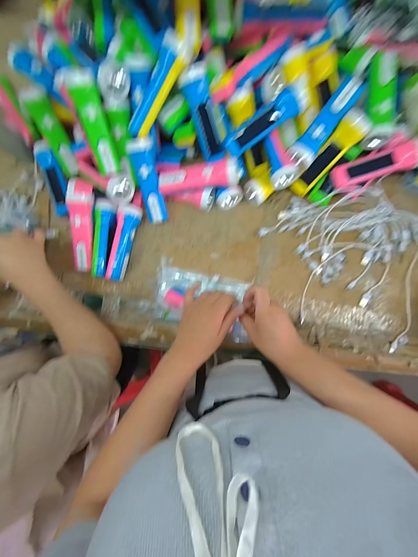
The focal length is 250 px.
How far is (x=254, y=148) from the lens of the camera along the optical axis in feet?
1.730

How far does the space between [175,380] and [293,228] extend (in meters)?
0.395

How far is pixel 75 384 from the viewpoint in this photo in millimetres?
431

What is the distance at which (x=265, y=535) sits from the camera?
15.0 cm

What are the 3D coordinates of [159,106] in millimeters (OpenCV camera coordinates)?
(-92, -316, 462)

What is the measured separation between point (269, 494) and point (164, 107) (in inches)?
22.65

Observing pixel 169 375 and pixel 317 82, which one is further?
pixel 317 82

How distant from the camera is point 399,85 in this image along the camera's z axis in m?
0.506

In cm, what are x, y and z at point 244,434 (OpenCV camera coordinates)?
(3.0, 13.2, 21.2)

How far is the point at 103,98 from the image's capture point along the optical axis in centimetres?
46.2

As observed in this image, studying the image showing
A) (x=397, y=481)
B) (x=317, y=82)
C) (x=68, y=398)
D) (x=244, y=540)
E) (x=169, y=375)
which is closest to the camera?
(x=244, y=540)

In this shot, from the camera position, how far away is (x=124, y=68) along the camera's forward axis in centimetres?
44.6

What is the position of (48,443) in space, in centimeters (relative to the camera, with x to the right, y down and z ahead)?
(-23.2, 23.9, 36.6)

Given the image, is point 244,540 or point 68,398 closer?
point 244,540

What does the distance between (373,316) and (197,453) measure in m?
0.484

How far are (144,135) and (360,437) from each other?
546 millimetres

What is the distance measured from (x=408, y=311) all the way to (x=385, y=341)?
0.246ft

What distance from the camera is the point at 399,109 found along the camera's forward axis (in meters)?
0.516

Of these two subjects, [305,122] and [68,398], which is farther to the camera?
[305,122]

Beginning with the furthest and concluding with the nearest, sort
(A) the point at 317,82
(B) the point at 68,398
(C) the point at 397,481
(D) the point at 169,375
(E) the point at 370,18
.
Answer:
(E) the point at 370,18 → (A) the point at 317,82 → (B) the point at 68,398 → (D) the point at 169,375 → (C) the point at 397,481

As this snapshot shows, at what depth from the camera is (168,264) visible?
0.576m

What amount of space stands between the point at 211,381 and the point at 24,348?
382 millimetres

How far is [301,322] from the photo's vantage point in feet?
1.752
